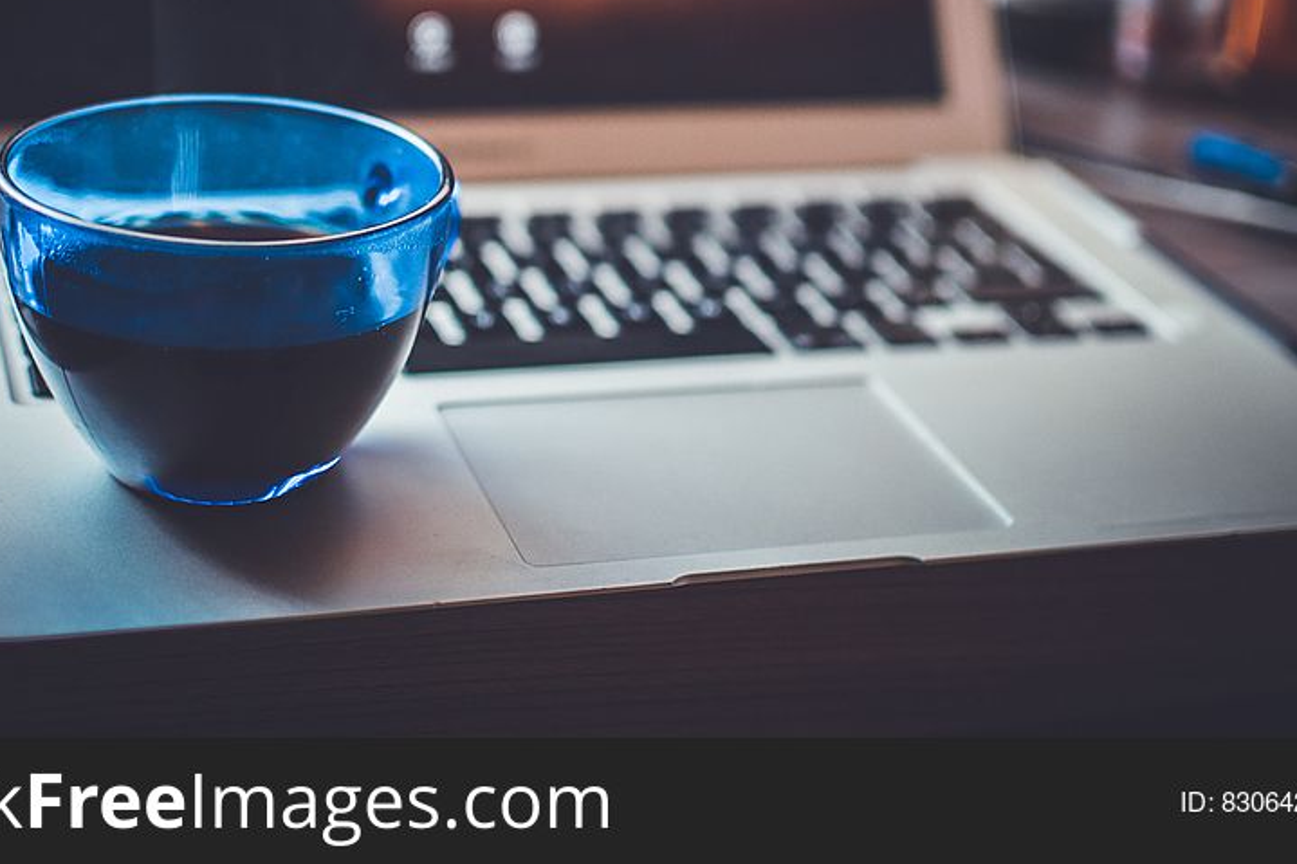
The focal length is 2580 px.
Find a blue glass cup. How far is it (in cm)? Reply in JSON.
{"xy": [220, 278], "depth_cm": 49.8}
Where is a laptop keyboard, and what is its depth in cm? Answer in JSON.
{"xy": [740, 287], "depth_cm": 65.0}
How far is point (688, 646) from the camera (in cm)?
53.2
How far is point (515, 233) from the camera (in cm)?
66.0
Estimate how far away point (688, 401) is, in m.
0.596
